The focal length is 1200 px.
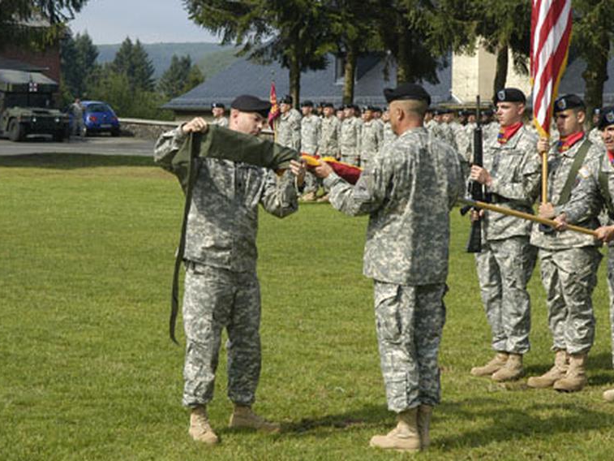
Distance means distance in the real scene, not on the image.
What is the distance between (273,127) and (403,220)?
11.7m

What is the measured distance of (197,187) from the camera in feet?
25.3

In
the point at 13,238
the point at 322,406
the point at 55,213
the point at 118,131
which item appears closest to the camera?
the point at 322,406

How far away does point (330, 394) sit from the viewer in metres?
9.14

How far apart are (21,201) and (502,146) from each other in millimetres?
16975

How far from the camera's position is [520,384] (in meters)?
9.81

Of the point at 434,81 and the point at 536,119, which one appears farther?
the point at 434,81

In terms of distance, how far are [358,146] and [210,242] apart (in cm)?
2097

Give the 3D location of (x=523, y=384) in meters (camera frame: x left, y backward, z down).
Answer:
(-1.77, -9.83, 1.26)

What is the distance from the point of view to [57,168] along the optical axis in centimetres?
3587

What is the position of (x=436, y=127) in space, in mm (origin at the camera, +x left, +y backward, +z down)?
(-3286, -30424, -2619)

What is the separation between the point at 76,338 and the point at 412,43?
92.4 feet

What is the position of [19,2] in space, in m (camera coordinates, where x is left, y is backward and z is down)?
(8.85, -36.82, -7.02)

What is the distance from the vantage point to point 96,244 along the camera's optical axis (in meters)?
18.1

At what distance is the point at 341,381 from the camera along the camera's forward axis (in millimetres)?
9573

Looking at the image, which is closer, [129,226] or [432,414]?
[432,414]

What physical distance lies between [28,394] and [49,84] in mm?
45747

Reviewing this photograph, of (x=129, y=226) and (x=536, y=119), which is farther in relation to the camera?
(x=129, y=226)

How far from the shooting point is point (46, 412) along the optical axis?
8.42 m

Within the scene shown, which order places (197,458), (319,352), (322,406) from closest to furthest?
1. (197,458)
2. (322,406)
3. (319,352)

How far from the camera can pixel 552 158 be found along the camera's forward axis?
32.1 feet

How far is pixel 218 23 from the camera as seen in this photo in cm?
3732

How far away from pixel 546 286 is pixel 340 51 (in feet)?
93.6
